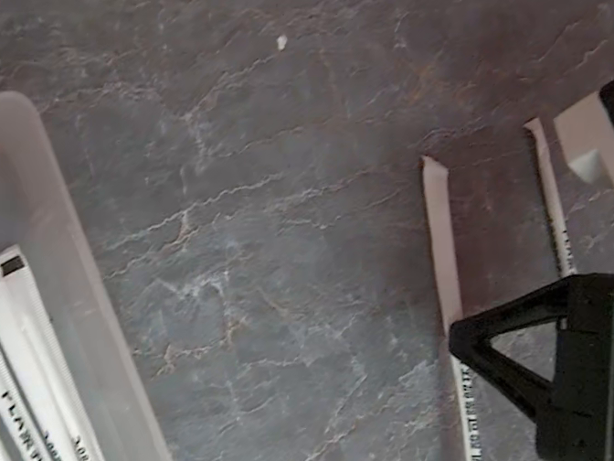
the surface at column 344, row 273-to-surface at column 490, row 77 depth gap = 0.09 m.
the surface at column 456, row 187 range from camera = 0.38 m.
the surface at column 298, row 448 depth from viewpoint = 0.30 m.
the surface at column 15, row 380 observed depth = 0.22 m.
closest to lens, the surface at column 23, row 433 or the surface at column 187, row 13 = The surface at column 23, row 433.
